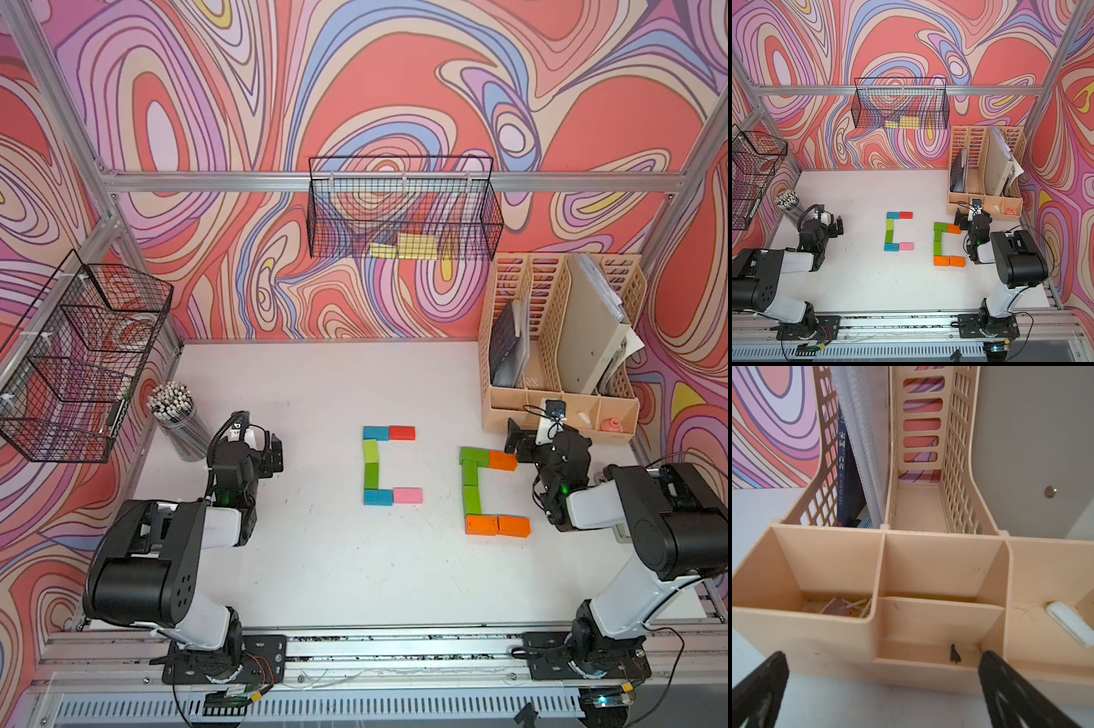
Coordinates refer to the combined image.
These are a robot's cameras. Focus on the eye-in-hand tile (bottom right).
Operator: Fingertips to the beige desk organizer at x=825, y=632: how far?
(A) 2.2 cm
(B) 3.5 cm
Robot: (B) 3.5 cm
